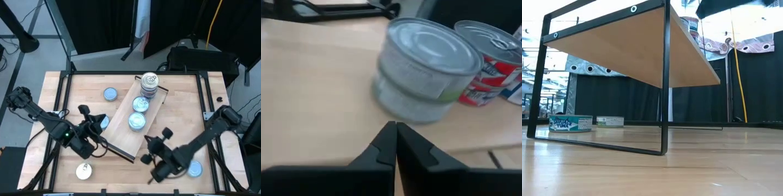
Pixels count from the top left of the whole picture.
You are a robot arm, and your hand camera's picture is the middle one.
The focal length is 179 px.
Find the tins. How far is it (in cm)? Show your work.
Location: (429, 68)
Endpoints: (383, 45), (474, 75)
Apparent size = √((474 - 383)² + (75 - 45)²) = 96 px
Physical size ≈ 7.5 cm
Depth = focal length × physical size / apparent size = 179 × 7.5 / 96 = 14.0 cm
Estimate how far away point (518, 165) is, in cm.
17.4
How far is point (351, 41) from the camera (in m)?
0.23
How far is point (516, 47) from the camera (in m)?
0.19
